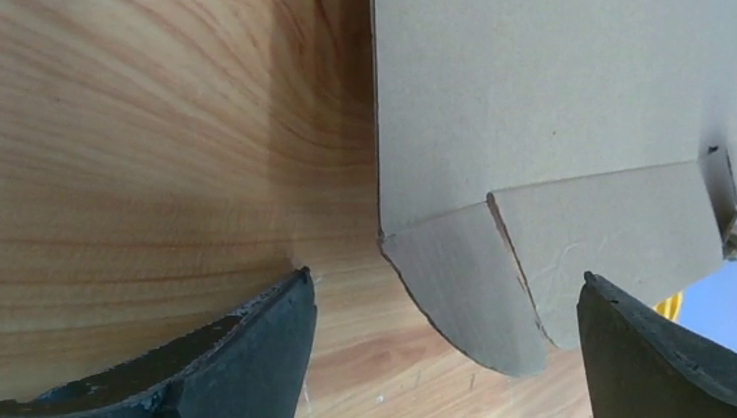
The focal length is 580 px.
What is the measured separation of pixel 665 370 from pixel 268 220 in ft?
0.312

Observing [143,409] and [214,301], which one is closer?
[143,409]

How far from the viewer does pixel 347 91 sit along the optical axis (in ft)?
0.516

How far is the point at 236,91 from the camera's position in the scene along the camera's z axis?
13.2cm

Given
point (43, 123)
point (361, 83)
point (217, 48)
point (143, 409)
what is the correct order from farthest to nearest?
point (361, 83), point (217, 48), point (43, 123), point (143, 409)

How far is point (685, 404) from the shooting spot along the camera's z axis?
0.257 ft

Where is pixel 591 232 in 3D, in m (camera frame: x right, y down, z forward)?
(0.090, 0.009, 0.222)

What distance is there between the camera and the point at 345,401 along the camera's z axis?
0.179 m

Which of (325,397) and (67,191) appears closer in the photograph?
(67,191)

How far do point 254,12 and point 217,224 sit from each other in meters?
0.048

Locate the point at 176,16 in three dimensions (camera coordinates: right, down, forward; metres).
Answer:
(-0.037, -0.037, 0.119)

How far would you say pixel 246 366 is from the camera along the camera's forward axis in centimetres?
10.4

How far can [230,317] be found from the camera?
114 millimetres

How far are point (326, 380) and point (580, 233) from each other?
0.372 ft

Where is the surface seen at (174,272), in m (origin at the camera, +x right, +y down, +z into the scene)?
(-0.040, 0.013, 0.128)

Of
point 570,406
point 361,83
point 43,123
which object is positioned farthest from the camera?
point 570,406

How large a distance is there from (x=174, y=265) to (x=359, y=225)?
5.8 centimetres

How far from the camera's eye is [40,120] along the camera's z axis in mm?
104

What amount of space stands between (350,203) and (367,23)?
4.9 centimetres

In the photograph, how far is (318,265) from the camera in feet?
0.525

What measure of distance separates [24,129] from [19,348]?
0.038 meters

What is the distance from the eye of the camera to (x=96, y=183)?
11.3cm

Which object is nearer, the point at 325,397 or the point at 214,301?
the point at 214,301
